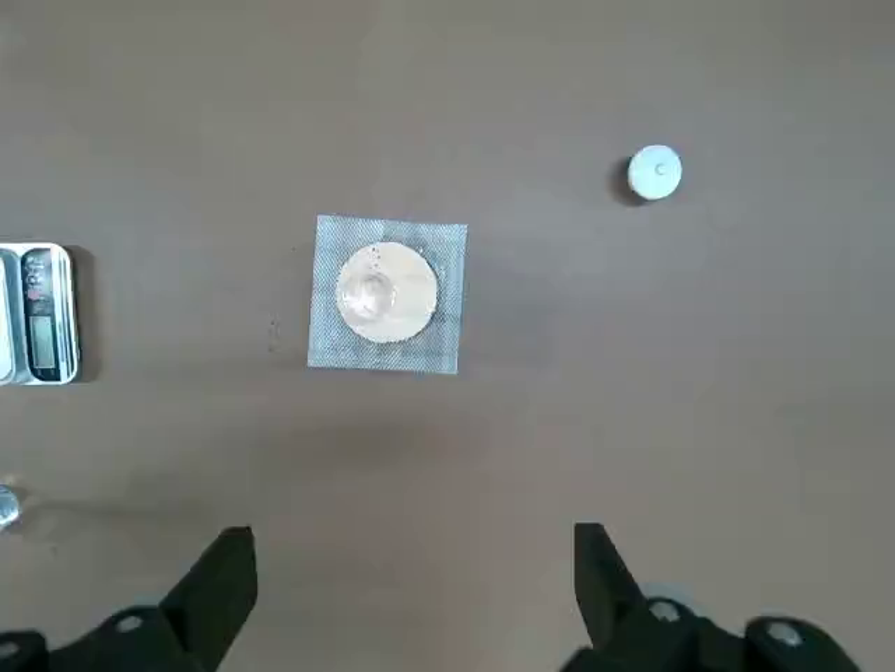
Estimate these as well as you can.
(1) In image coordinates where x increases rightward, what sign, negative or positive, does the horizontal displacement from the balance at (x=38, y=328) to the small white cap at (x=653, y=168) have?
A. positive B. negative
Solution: A.
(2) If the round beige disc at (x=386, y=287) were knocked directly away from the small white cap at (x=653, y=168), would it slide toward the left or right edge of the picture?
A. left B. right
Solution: A.
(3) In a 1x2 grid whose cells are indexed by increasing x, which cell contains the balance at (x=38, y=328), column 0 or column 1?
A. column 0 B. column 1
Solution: A.
